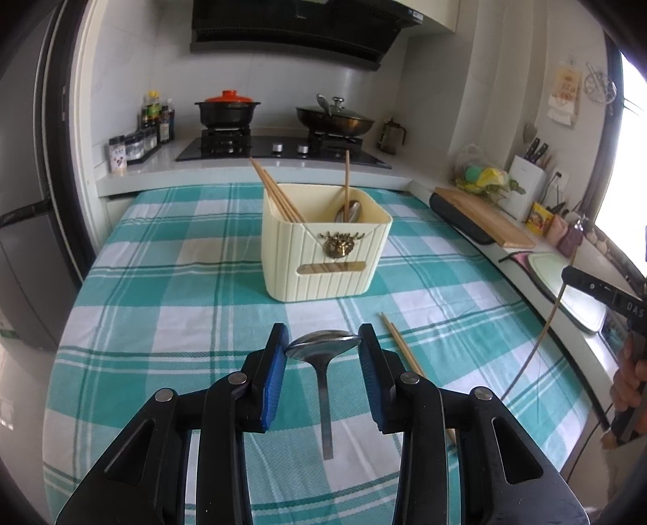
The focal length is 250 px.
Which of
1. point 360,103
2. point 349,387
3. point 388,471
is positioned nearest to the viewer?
point 388,471

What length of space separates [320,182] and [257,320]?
520mm

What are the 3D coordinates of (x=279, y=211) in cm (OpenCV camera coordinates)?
(-5.9, -7.9, 34.5)

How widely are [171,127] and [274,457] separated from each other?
3.973 feet

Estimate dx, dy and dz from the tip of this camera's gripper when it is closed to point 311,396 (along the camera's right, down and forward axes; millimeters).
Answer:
(-11, 103, 110)

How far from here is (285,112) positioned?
1.04 meters

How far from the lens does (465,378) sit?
0.906ft

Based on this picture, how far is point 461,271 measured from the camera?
483mm

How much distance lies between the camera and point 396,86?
1057 millimetres

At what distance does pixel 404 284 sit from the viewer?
419 mm

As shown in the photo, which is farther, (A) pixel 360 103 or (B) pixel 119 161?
(A) pixel 360 103

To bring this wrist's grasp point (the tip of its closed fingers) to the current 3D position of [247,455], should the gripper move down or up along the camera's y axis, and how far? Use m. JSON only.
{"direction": "down", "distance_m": 0.141}

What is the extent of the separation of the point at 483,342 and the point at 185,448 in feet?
1.37

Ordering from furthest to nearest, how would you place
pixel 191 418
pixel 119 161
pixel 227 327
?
pixel 119 161
pixel 227 327
pixel 191 418

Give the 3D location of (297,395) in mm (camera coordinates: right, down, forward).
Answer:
(-26, 135, 240)

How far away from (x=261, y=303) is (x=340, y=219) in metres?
0.19

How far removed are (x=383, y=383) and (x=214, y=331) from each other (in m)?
0.26

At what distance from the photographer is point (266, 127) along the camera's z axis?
1.06 meters

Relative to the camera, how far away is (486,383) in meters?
0.27

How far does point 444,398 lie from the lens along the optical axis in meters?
0.07

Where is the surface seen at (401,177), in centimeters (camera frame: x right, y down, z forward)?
(27.6, -30.9, 78.9)

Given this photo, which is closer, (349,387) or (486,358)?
(349,387)

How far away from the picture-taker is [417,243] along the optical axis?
0.55 metres

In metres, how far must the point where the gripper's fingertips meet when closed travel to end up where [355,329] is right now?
0.20

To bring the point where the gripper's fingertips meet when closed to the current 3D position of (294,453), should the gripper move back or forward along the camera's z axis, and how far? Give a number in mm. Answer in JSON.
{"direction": "forward", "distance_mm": 57}

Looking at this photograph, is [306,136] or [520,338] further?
[306,136]

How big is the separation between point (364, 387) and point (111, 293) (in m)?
0.38
